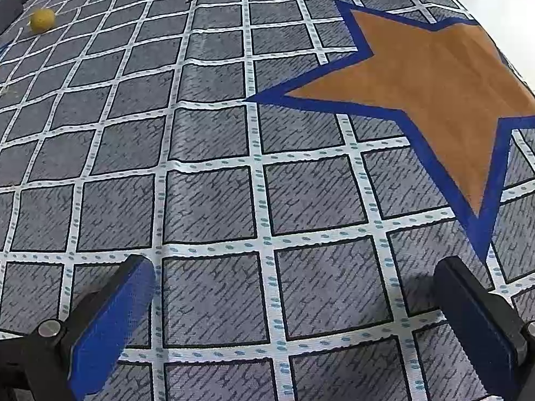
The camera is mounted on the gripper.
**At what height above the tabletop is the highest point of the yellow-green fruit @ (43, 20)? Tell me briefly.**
The top of the yellow-green fruit @ (43, 20) is 19mm above the tabletop.

